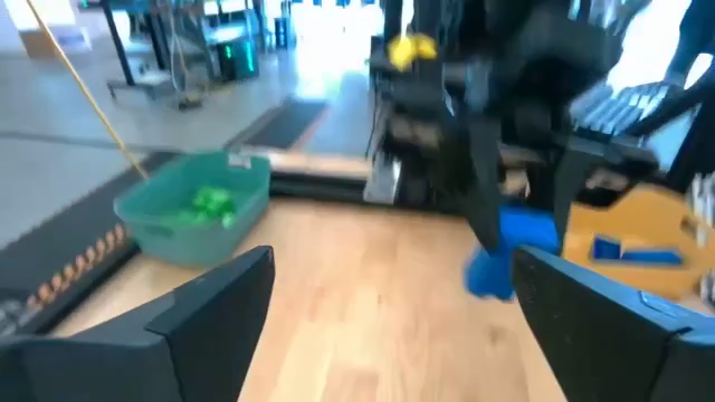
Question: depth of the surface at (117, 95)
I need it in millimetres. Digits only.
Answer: 4023

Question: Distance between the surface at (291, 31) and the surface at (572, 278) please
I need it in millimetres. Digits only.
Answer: 5944

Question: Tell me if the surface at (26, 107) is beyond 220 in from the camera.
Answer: no

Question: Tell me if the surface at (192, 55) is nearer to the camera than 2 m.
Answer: no

